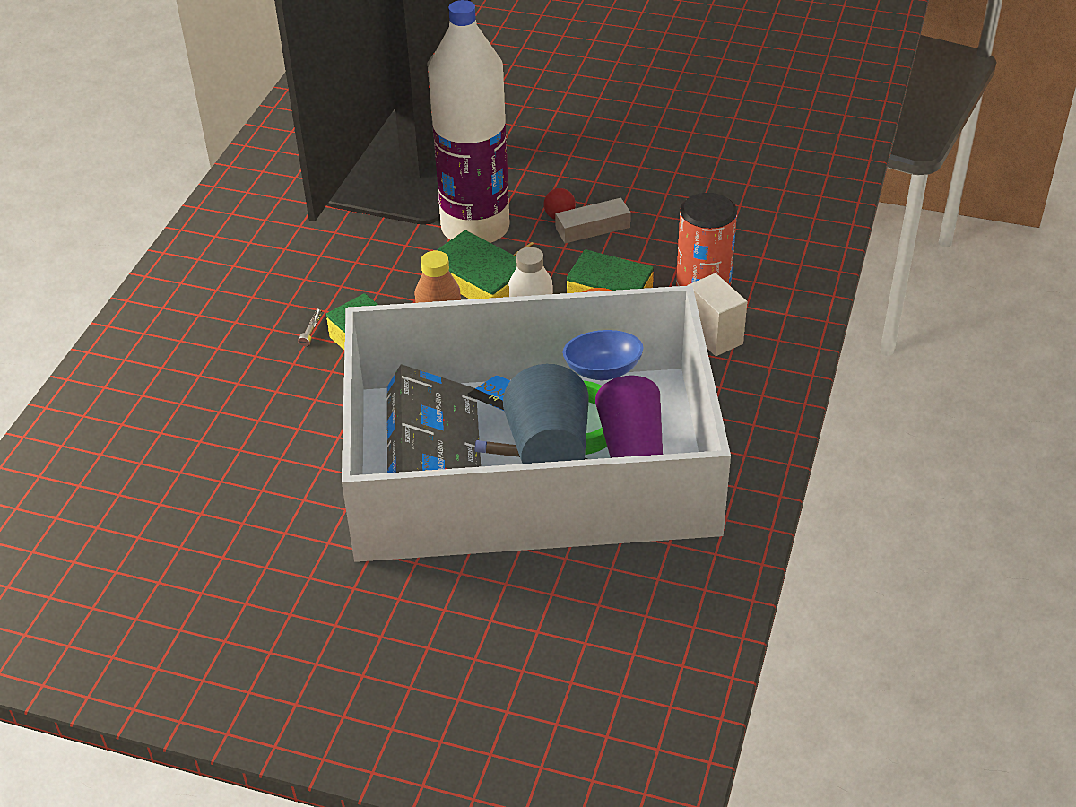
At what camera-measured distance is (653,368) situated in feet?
5.800

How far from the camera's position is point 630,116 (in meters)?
2.146

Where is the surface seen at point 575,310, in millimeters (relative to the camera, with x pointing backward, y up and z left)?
(-1699, 102, -41)

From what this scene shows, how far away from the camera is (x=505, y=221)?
6.398ft

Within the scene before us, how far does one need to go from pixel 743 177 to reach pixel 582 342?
19.04 inches

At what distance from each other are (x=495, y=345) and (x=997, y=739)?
46.28 inches

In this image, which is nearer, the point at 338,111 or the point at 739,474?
the point at 739,474

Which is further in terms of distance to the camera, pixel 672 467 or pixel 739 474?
pixel 739 474

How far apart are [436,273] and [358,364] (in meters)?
0.132

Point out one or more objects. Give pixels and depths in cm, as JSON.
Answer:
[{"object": "box", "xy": [720, 314], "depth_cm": 174.5}]

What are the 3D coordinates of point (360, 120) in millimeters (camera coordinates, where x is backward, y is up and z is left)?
(-1873, 343, 215)

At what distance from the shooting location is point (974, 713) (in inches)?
95.95

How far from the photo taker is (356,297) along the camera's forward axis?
1.880m

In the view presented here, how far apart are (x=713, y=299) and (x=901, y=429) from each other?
48.68 inches

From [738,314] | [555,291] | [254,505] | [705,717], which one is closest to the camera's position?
[705,717]

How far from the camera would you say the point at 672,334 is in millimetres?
1734

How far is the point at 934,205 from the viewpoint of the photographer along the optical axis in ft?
10.984

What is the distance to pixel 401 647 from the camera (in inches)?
59.09
